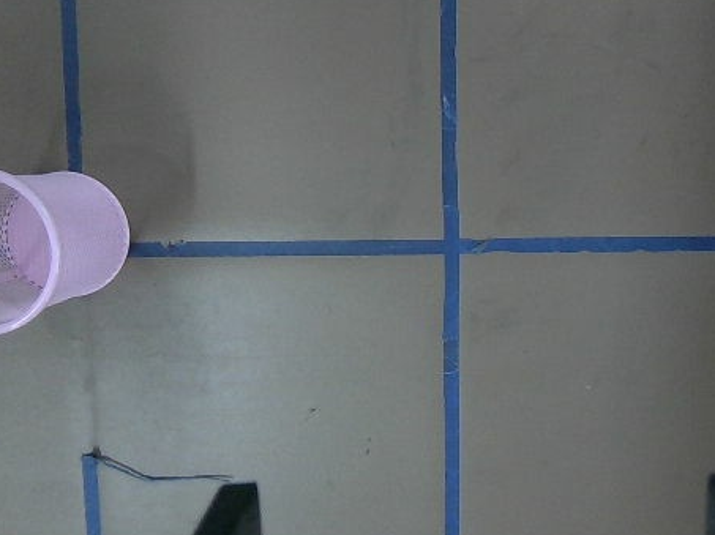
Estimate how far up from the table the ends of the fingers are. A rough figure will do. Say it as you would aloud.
thirty-three centimetres

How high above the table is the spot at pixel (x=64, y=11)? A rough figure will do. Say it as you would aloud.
zero centimetres

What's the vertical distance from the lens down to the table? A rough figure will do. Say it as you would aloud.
forty-eight centimetres

